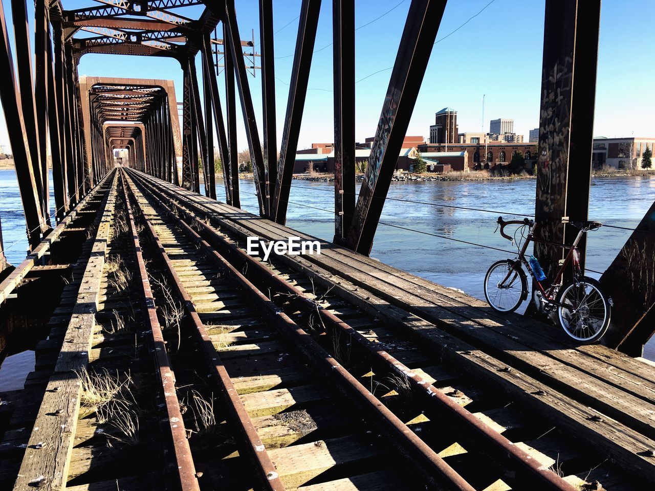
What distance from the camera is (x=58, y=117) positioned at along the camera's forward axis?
1513 centimetres

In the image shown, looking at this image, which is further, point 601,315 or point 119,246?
point 119,246

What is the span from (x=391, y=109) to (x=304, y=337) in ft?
11.5

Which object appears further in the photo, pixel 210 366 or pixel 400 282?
pixel 400 282

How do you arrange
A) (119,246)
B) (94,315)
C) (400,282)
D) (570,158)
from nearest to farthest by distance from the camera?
(570,158), (94,315), (400,282), (119,246)

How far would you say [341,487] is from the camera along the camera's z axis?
8.04ft

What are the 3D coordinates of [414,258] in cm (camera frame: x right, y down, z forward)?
(225, 33, 1340)

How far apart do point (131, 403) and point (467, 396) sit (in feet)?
6.98

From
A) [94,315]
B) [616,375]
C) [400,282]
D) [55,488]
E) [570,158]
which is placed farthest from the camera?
[400,282]

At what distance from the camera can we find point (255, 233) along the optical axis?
33.1 feet

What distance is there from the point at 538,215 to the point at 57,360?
403 cm

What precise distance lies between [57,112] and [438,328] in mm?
13431

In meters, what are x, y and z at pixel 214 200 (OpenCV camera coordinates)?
(-4.01, -1.59, 18.36)

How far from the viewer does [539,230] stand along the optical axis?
451 cm

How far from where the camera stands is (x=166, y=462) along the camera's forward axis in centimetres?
251

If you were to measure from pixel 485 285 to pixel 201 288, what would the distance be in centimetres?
338

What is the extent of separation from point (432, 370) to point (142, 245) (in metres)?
7.30

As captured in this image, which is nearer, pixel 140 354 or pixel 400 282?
pixel 140 354

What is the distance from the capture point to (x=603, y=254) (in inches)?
518

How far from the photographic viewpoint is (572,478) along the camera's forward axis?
2430 mm

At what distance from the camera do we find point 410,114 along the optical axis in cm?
633

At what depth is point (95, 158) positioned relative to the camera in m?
44.2

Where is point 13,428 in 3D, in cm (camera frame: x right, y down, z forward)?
(-189, 110, 310)
